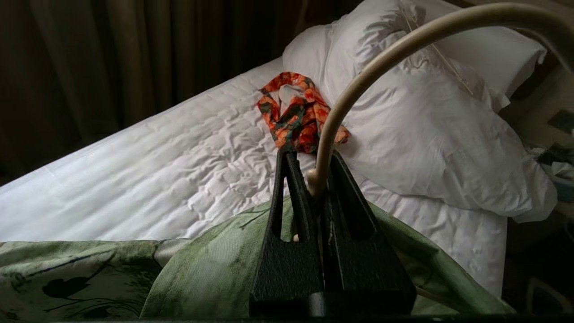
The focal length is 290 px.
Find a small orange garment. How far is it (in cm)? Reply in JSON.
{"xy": [296, 127], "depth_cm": 96.7}
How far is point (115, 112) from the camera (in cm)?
179.2
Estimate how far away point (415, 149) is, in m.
0.902
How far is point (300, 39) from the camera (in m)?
1.310
